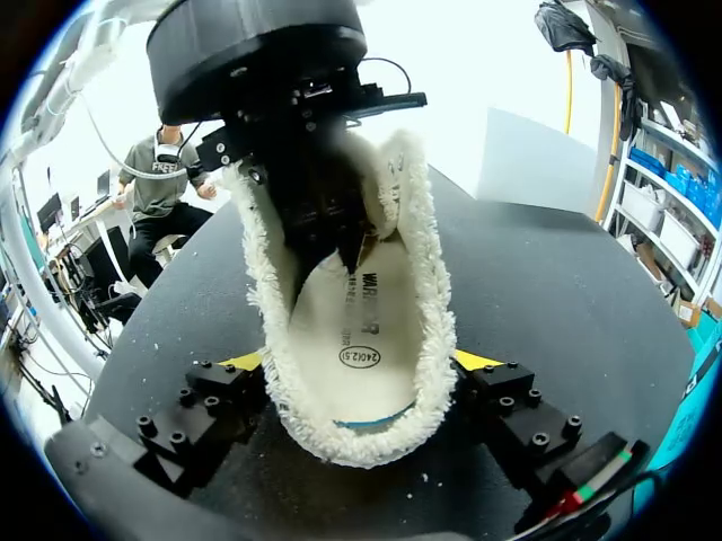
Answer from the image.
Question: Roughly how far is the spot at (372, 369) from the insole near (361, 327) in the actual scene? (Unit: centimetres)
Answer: 2.2cm

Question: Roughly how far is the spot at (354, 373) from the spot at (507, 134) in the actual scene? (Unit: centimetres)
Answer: 34.4cm

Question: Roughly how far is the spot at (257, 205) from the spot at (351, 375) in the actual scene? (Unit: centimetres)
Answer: 8.5cm

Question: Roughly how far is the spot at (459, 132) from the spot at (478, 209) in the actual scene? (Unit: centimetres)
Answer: 15.3cm

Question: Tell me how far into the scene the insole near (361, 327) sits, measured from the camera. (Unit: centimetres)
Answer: 10.5cm

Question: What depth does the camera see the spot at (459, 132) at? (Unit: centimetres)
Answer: 32.3cm

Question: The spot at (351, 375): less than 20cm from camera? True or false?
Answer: True

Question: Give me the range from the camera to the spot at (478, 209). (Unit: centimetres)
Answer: 28.2cm

